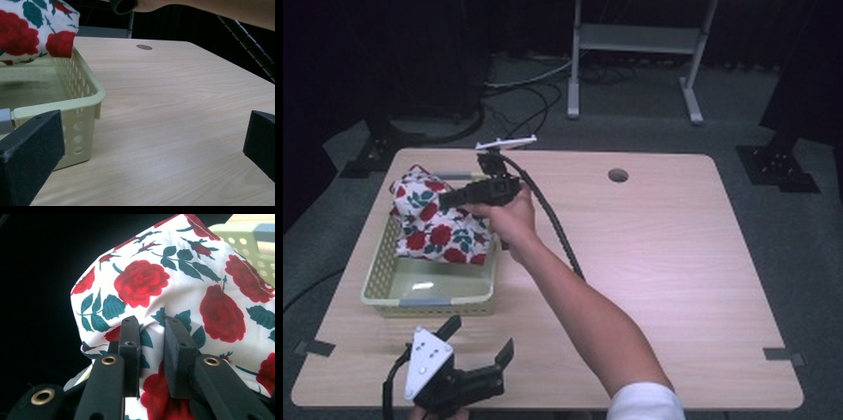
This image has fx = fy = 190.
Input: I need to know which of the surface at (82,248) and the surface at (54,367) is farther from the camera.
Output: The surface at (54,367)
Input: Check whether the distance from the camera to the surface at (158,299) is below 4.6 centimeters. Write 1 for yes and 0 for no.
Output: 0
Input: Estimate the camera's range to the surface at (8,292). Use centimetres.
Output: 75.4 centimeters
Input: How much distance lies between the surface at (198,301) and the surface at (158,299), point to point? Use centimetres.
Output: 2.1 centimeters
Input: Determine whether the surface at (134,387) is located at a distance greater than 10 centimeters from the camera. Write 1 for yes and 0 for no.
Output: 0
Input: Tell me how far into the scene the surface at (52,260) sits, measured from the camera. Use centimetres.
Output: 76.4 centimeters
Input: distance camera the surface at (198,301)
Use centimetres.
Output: 9.7 centimeters
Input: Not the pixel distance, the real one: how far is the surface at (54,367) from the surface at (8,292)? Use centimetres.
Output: 51.9 centimeters
